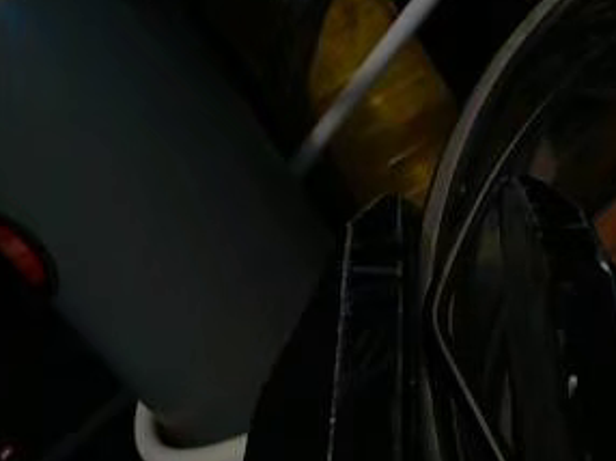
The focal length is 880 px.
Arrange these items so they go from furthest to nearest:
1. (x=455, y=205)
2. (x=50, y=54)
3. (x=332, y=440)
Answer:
1. (x=50, y=54)
2. (x=455, y=205)
3. (x=332, y=440)

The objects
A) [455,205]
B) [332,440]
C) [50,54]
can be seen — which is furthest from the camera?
[50,54]

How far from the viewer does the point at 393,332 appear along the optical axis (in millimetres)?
80

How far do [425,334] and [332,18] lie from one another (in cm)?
37.1

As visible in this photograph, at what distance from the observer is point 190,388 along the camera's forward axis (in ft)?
1.268

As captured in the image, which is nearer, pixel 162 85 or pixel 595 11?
pixel 595 11

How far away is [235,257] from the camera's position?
376 millimetres

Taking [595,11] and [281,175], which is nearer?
[595,11]

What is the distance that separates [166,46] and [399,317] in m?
0.300

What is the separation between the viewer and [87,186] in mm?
356

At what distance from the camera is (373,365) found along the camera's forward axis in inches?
3.01

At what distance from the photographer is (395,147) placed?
0.461m

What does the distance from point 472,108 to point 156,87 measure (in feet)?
0.841

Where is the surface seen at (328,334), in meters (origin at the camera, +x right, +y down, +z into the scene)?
(0.002, 0.009, 0.081)

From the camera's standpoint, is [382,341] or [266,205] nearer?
[382,341]

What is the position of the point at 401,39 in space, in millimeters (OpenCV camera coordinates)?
(43, -88, 402)

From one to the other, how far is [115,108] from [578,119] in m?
0.240

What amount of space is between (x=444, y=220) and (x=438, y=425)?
26 mm

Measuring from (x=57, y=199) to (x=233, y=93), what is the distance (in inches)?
3.48

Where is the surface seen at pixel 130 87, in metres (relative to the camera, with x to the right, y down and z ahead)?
(-0.070, -0.057, 0.354)

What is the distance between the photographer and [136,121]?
1.166ft

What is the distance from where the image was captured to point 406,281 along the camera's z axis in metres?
0.087

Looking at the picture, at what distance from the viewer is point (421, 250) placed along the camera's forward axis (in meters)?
0.097
